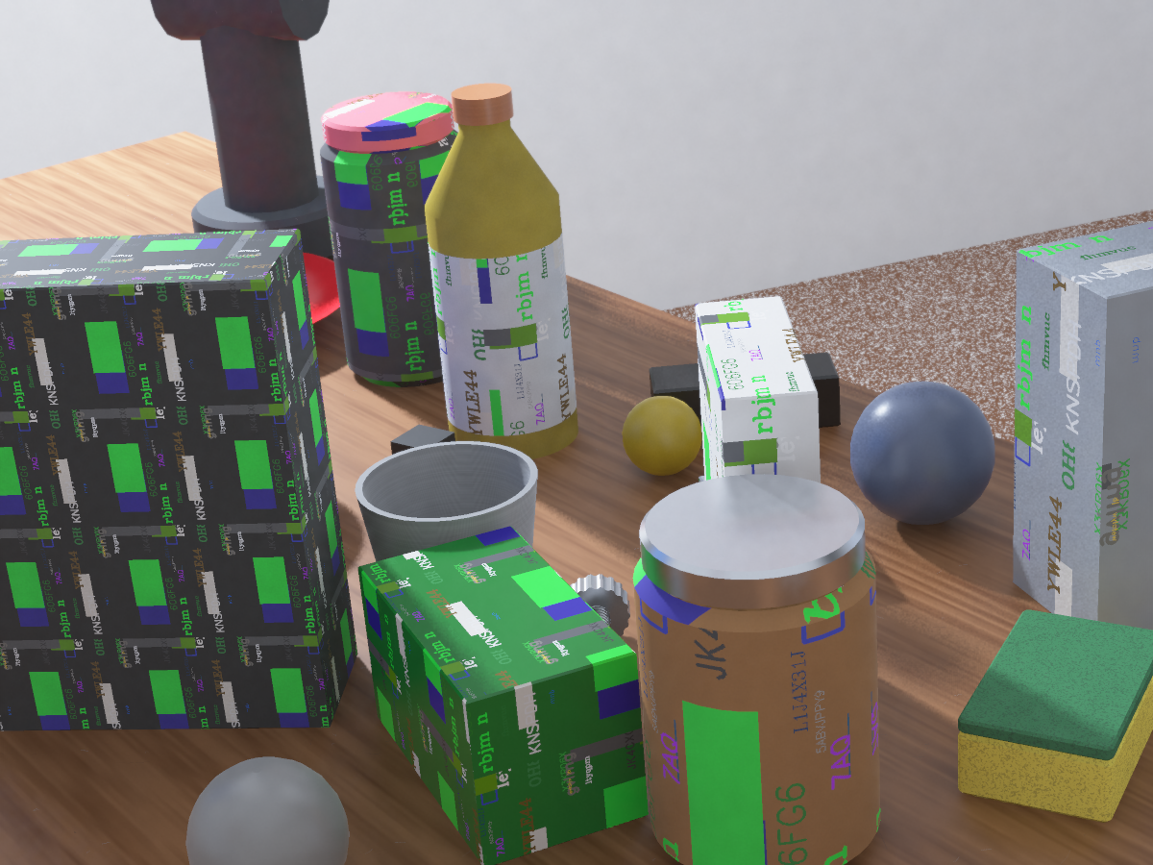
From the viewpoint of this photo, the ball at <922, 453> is 95 centimetres away.
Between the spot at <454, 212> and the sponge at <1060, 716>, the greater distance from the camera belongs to the spot at <454, 212>.
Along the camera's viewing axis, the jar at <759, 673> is 70 centimetres out.
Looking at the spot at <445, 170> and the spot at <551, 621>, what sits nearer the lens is the spot at <551, 621>.
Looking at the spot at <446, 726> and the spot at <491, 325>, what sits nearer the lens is the spot at <446, 726>.
